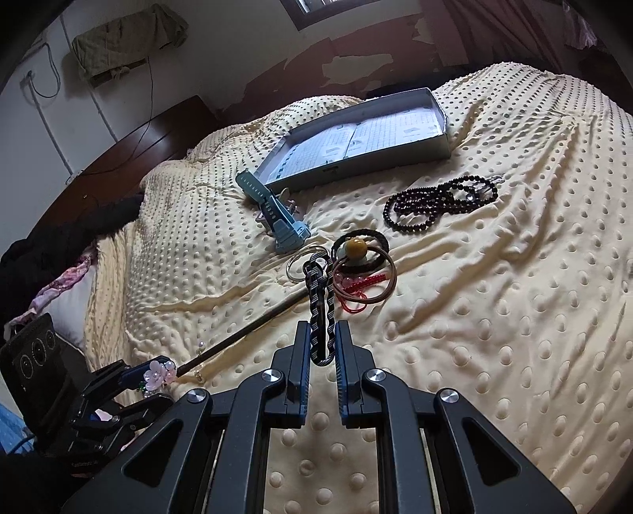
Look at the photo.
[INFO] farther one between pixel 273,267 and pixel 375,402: pixel 273,267
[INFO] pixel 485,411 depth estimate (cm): 9
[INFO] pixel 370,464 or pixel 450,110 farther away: pixel 450,110
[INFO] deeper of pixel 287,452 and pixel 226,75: pixel 226,75
